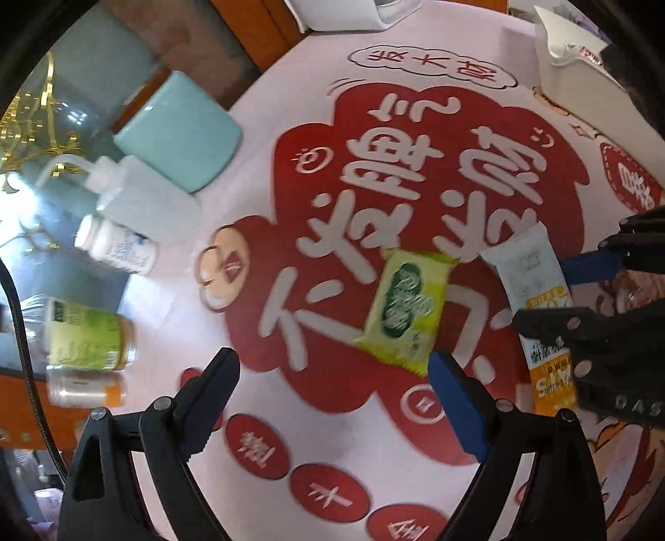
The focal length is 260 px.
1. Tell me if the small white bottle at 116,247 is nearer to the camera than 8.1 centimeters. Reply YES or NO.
NO
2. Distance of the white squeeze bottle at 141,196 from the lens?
17.2 centimeters
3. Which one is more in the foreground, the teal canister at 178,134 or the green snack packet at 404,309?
the green snack packet
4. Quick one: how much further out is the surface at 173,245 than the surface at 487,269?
9.6 centimeters
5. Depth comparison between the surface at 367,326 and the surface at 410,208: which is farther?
the surface at 410,208
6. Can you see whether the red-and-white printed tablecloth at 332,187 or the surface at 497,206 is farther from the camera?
the red-and-white printed tablecloth at 332,187
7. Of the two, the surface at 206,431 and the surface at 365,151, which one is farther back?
the surface at 365,151
